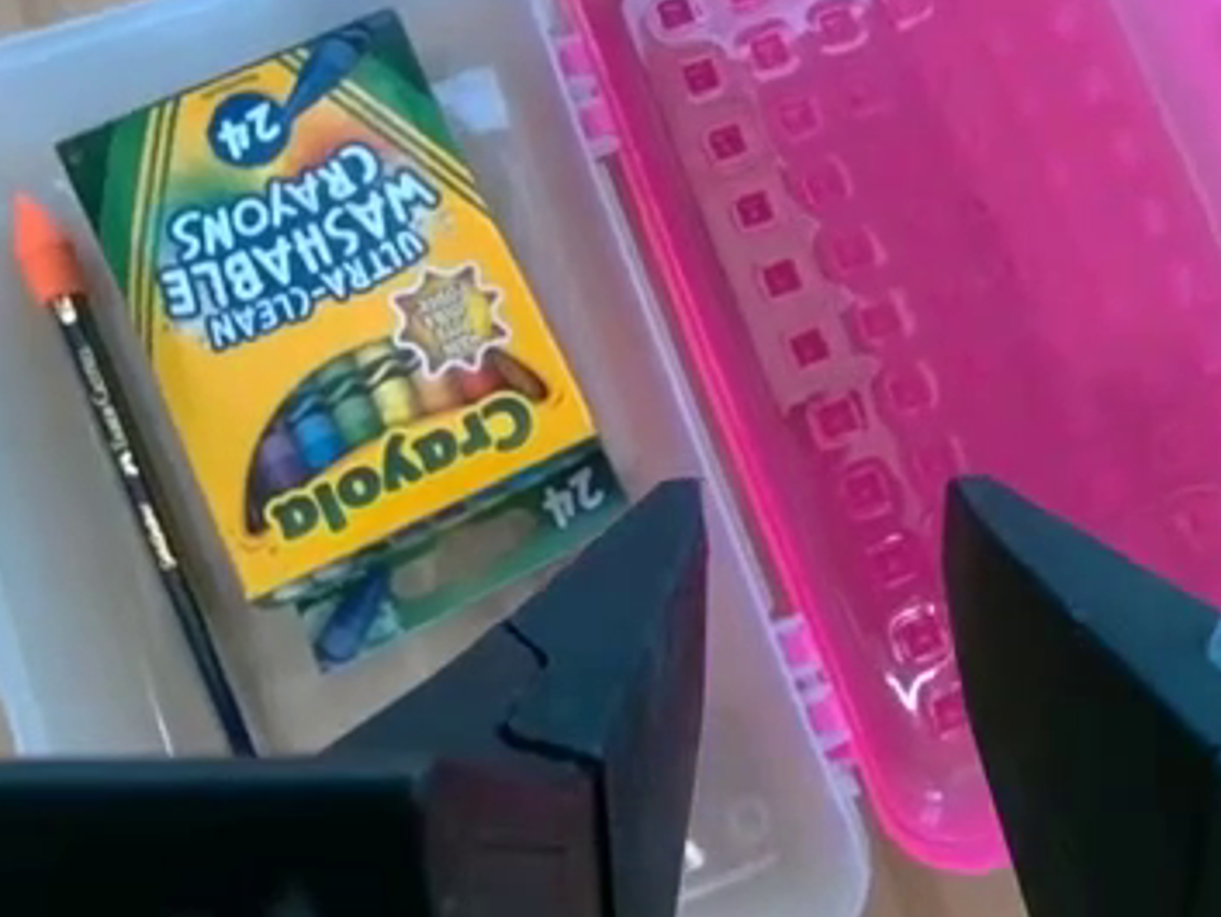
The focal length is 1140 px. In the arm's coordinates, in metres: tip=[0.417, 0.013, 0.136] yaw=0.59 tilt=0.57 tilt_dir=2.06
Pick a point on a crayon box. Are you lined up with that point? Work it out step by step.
Crayon box: pixel (371, 396)
Spot straight below the gripper: (750, 548)
Gap right in the picture ≈ -0.072 m
Gap up in the picture ≈ 0.028 m
Picture right, in the arm's axes = (cos(yaw), sin(yaw)) = (cos(0.59), sin(0.59)) = (0.831, 0.556)
Picture up, in the arm's axes = (-sin(yaw), cos(yaw)) = (-0.556, 0.831)
Move = gap right × picture right + gap up × picture up = -0.072 × (0.831, 0.556) + 0.028 × (-0.556, 0.831) = (-0.075, -0.017) m
New position = tip + move = (0.417, 0.013) + (-0.075, -0.017) = (0.342, -0.004) m
Distance to move = √((-0.075)² + (-0.017)²) = 0.077 m
Lined up (within 0.02 m)? 0.077 ≥ 0.02, so no
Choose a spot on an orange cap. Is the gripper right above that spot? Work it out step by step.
Orange cap: pixel (39, 243)
Spot straight below the gripper: (750, 548)
Gap right in the picture ≈ -0.149 m
Gap up in the picture ≈ 0.062 m
Picture right, in the arm's axes = (cos(yaw), sin(yaw)) = (cos(0.59), sin(0.59)) = (0.831, 0.556)
Picture up, in the arm's axes = (-sin(yaw), cos(yaw)) = (-0.556, 0.831)
Move = gap right × picture right + gap up × picture up = -0.149 × (0.831, 0.556) + 0.062 × (-0.556, 0.831) = (-0.158, -0.031) m
New position = tip + move = (0.417, 0.013) + (-0.158, -0.031) = (0.259, -0.018) m
Distance to move = √((-0.158)² + (-0.031)²) = 0.161 m
Lined up (within 0.02 m)? 0.161 ≥ 0.02, so no
